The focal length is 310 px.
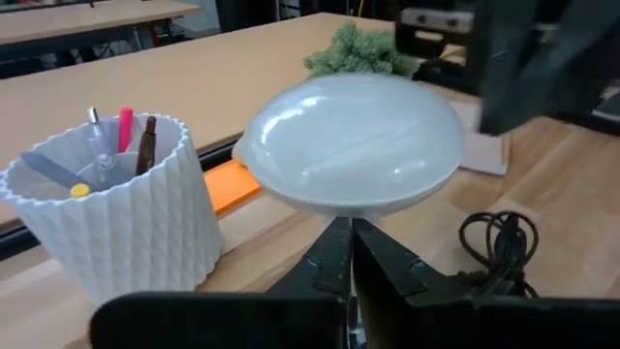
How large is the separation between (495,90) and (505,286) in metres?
0.163

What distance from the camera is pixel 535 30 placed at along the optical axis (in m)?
0.156

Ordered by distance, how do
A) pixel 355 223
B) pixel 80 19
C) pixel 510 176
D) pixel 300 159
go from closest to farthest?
pixel 355 223 < pixel 300 159 < pixel 510 176 < pixel 80 19

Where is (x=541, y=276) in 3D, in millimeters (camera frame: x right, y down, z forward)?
(188, 82, 256)

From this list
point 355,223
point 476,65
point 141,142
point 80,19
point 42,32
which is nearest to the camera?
point 355,223

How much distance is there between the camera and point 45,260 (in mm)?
303

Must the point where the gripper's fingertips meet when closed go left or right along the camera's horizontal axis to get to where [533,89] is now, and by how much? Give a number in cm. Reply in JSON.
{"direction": "right", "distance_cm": 8.3}

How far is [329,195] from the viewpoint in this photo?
0.114 meters

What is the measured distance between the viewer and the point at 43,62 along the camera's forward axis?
6.474 ft

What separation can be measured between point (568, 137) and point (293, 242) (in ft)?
1.307

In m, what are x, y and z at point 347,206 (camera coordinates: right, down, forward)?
(0.012, 0.010, 0.110)

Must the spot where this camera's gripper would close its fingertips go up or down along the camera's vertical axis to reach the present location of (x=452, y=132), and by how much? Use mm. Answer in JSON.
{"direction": "up", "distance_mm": 38}

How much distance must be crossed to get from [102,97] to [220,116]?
1.031 ft

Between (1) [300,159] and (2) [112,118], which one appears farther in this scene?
(2) [112,118]

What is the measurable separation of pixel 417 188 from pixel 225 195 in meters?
0.281

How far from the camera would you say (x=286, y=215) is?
1.091ft

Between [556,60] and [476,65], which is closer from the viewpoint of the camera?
[556,60]

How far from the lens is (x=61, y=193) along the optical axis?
0.700 feet

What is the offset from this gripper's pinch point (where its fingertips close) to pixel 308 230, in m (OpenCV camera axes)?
(-0.014, 0.033, 0.204)

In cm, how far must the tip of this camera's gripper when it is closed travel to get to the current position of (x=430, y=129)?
6.1

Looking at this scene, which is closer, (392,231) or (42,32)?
(392,231)

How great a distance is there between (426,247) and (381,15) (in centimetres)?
235.3

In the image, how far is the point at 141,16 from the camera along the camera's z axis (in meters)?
1.818

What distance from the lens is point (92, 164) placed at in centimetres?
24.1

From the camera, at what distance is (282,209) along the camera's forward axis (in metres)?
0.340

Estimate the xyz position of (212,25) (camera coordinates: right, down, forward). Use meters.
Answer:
(-0.994, -1.505, 3.089)

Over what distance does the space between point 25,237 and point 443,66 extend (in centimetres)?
69.1
